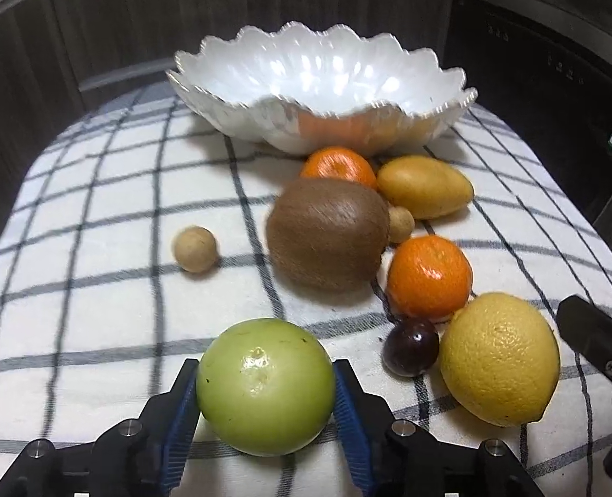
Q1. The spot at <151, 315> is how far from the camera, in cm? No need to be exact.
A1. 16

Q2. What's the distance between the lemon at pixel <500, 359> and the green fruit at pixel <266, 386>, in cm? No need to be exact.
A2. 9

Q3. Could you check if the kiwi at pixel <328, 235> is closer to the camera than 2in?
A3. no

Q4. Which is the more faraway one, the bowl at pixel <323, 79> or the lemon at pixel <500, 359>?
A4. bowl

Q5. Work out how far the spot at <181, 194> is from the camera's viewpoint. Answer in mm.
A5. 223

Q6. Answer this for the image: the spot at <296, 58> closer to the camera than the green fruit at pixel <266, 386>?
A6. no

